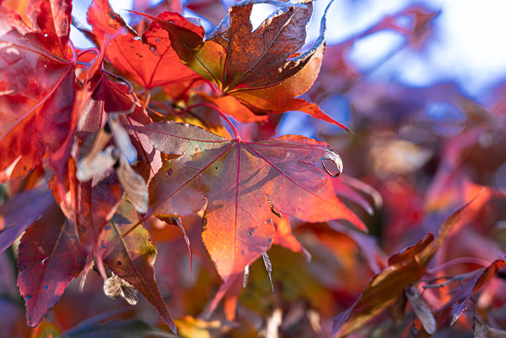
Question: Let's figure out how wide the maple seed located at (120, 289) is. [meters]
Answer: About 0.008 meters

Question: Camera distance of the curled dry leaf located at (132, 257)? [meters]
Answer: About 0.158 meters

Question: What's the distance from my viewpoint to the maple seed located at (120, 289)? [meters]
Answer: About 0.162 meters

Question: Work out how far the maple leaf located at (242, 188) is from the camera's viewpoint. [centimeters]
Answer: About 16.3 centimeters

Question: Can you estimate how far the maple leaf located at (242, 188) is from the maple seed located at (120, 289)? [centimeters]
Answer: About 5.7 centimeters

